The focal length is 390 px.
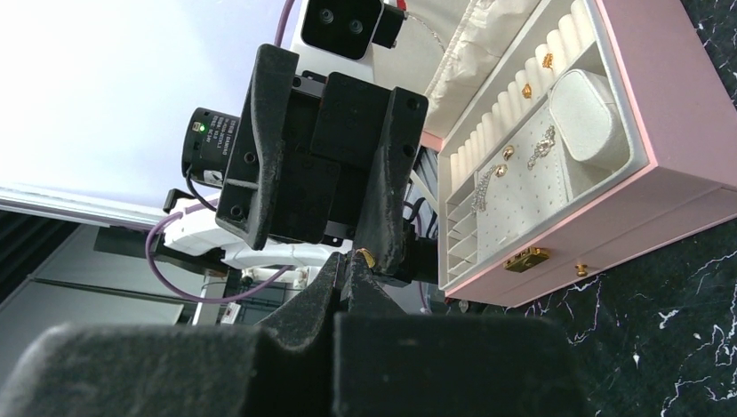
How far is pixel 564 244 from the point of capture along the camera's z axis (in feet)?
0.829

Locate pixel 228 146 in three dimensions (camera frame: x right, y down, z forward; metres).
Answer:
(-0.102, -0.045, 0.281)

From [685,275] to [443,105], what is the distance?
0.254 metres

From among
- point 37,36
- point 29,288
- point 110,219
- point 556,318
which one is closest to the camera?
point 556,318

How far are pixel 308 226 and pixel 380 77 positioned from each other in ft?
0.822

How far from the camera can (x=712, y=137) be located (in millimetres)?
202

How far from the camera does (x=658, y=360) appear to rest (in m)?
0.236

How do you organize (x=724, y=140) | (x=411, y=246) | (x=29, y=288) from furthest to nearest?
1. (x=29, y=288)
2. (x=411, y=246)
3. (x=724, y=140)

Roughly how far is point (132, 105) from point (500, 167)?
2.268 ft

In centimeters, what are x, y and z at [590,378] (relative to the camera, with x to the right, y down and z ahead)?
(16.5, 12.6, 28.2)

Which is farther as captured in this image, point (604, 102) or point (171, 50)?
point (171, 50)

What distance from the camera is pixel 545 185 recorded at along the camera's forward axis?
0.841ft

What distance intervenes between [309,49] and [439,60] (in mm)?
181

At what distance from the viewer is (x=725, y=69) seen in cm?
23.5

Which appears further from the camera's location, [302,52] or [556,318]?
[556,318]

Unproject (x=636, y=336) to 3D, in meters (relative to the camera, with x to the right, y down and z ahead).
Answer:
(0.178, 0.085, 0.253)

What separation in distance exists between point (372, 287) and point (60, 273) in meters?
3.656

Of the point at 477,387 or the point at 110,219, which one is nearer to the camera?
the point at 477,387

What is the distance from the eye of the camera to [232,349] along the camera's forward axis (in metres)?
0.032

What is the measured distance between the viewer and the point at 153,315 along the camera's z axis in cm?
283.5

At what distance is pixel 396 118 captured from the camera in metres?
0.215

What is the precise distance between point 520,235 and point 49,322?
3.416 metres

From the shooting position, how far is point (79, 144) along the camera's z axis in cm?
75.8
